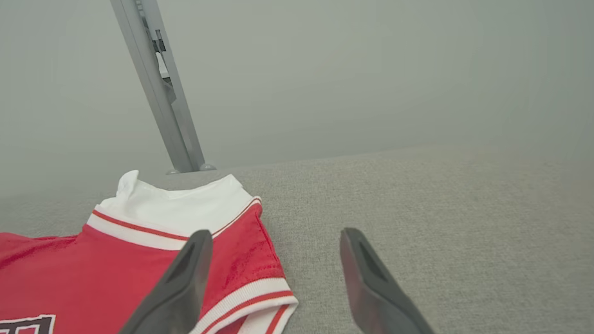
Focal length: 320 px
Is the surface at 47,163 out past 100 centimeters from the camera? Format: JSON Answer: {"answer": false}
Is the surface at 255,89 out past 140 centimeters from the camera? Format: JSON Answer: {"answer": false}
Is the garment @ 20,275 out past 10 centimeters from the camera? Format: JSON Answer: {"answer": true}
Is the surface at 367,139 out past 30 centimeters from the camera? Format: JSON Answer: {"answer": true}
Is the slanted metal post @ 150,64 out past 30 centimeters from the camera? Format: JSON Answer: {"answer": true}
Is the surface at 589,187 out past 10 centimeters from the camera? Format: JSON Answer: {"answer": true}
